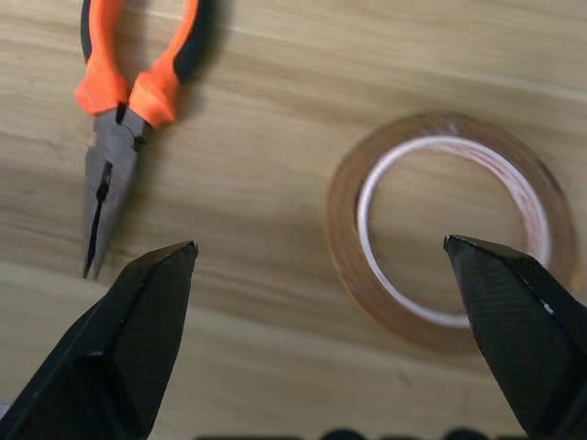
how far away is the spot at pixel (131, 178) from the camera in this shot
A. 25 centimeters
B. 42 centimeters
C. 15 centimeters
D. 9 centimeters
Answer:
C.
Is it more than 10 centimeters from the camera to the spot at pixel (303, 31)?
A. Yes
B. No
Answer:
A.
How far off is the spot at pixel (131, 139) from whoever took this picture?
A. 8 centimeters
B. 4 centimeters
C. 15 centimeters
Answer:
C.
Length of the straight line joining the spot at pixel (500, 344) and the spot at pixel (94, 182)?
A. 33 centimeters
B. 154 centimeters
C. 15 centimeters
D. 71 centimeters
Answer:
C.
What depth would a depth sensor at the camera report for the spot at pixel (105, 324)?
A. 9 centimeters
B. 6 centimeters
C. 13 centimeters
Answer:
B.
Quick one: the spot at pixel (409, 43) nearer the lens than the spot at pixel (500, 344)?
A. No
B. Yes
Answer:
A.
Depth reading at the spot at pixel (94, 182)?
A. 15 centimeters
B. 82 centimeters
C. 46 centimeters
D. 26 centimeters
Answer:
A.
